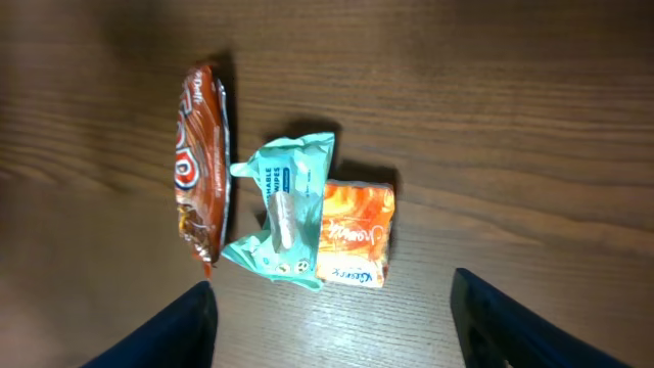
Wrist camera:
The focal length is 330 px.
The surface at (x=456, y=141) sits 24 cm from the camera.
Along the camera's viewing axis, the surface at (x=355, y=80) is 26 cm out.
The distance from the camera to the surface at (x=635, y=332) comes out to 23 cm.
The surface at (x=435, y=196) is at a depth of 25 cm.
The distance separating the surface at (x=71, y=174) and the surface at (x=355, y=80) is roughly 30 cm.
